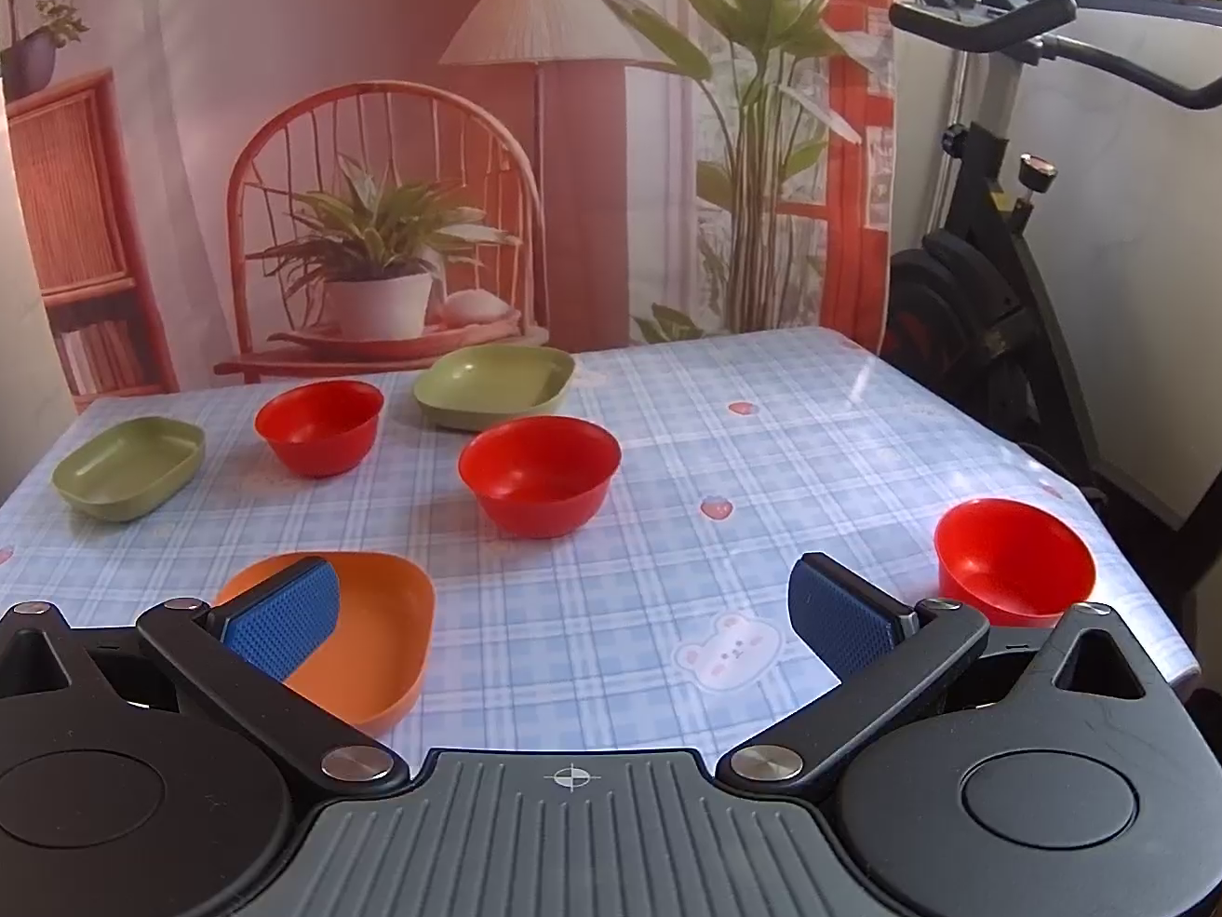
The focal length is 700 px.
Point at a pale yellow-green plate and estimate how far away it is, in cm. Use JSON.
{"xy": [474, 386], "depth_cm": 71.5}
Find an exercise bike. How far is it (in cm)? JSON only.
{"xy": [970, 323], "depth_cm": 90.2}
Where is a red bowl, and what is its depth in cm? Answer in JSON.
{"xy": [541, 475], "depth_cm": 55.2}
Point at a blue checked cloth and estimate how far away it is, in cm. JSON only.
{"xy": [634, 630], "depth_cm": 41.6}
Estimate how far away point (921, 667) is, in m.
0.071
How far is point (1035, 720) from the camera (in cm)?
5.5
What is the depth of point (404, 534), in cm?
51.1
